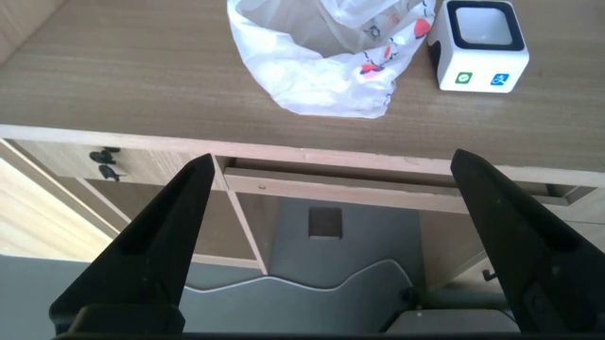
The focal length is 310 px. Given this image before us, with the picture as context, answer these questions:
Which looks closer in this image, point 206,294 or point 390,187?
point 390,187

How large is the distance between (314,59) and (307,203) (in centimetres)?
81.8

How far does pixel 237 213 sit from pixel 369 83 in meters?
0.371

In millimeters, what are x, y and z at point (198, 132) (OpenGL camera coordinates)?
(-127, 55, -375)

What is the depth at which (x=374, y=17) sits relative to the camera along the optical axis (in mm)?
485

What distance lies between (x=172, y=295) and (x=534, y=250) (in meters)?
0.104

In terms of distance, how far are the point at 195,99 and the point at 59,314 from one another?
375mm

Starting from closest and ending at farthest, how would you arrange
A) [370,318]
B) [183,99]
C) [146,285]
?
1. [146,285]
2. [183,99]
3. [370,318]

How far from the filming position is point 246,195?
616 millimetres

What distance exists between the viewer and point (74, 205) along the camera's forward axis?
2.008ft

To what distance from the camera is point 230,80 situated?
0.425 m

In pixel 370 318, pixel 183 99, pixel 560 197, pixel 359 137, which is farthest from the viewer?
pixel 370 318

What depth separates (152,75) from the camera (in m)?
0.432

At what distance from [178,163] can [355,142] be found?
0.256 m

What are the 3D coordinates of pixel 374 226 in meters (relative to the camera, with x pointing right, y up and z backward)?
(0.242, -0.166, -1.071)

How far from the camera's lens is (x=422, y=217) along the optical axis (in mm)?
1066

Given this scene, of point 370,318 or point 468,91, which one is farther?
point 370,318

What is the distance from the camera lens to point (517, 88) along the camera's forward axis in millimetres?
429

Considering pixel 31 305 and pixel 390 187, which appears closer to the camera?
pixel 390 187

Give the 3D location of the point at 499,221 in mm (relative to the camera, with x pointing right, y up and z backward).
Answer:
(61, -14, -98)

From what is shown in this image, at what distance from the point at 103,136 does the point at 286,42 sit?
250mm

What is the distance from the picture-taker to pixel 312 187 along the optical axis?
471 mm

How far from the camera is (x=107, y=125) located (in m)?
0.381
